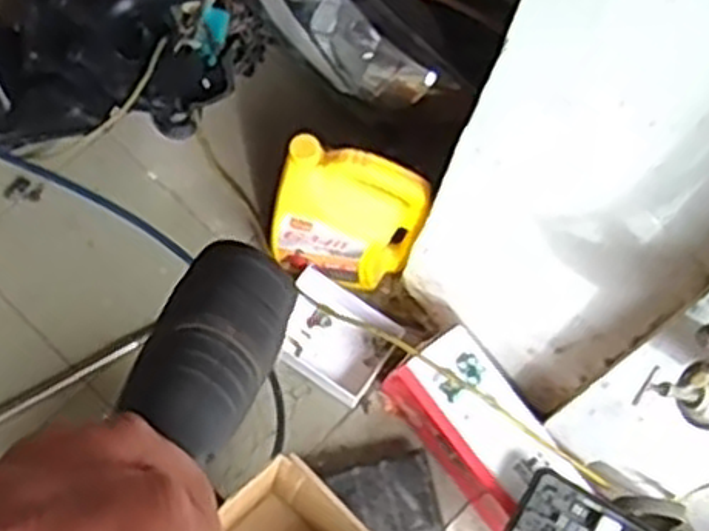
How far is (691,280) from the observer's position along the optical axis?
3.326 feet

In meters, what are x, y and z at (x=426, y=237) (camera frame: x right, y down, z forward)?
(0.097, -0.037, 1.380)

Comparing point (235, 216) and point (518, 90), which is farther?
point (235, 216)

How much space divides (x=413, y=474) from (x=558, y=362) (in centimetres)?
25.8

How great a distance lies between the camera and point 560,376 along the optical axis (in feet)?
4.38

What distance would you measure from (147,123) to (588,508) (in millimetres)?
876

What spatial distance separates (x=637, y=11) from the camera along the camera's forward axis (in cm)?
83.8

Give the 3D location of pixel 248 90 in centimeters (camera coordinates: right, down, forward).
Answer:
(-17.6, -29.0, 165.0)

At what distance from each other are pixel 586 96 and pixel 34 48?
888mm

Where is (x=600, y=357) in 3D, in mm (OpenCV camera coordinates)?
(299, 114, 1239)

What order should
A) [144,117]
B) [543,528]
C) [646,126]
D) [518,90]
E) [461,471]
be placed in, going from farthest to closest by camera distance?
[144,117], [461,471], [543,528], [518,90], [646,126]

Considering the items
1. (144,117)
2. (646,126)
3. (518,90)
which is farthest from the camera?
(144,117)

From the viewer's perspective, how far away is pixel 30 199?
1.52m

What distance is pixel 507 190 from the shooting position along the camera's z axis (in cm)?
115.7

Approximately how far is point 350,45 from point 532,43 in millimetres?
766

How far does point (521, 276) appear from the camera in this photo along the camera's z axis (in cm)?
128.0

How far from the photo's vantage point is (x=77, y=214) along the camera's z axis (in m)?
1.52

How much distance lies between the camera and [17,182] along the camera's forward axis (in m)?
1.53

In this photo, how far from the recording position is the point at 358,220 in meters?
1.39

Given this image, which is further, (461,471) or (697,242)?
(461,471)

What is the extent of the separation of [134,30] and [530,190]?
0.75m

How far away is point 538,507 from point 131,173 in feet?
2.66

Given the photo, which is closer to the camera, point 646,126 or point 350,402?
point 646,126
